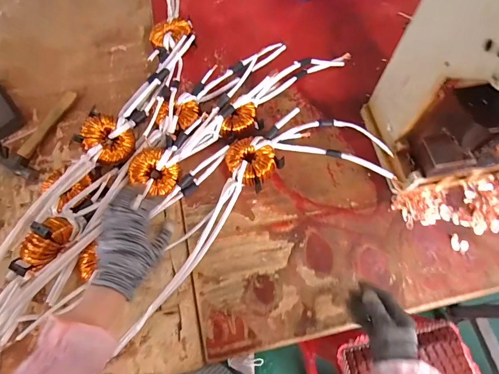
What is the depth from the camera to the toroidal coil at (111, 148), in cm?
58.5
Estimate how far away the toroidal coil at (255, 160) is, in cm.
60.2
